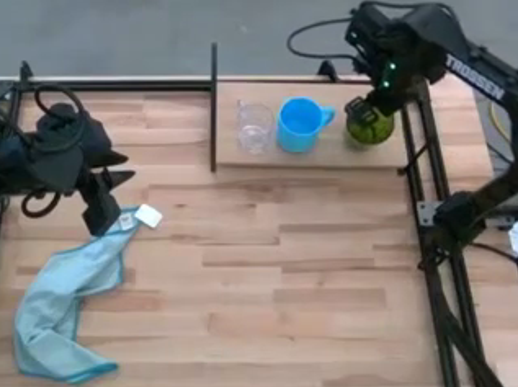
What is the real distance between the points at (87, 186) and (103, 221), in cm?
5.9
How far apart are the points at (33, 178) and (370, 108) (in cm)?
60.0
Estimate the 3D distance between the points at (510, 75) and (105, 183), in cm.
54.6
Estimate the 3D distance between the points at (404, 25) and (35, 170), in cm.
54.6
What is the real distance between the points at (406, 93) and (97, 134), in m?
0.544
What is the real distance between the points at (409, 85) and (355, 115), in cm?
9.8
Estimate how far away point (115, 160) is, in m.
0.736
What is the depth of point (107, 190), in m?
0.644
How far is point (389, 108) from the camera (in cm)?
90.1
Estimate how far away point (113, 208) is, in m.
0.630
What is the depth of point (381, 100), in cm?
90.4
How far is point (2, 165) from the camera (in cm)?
55.8
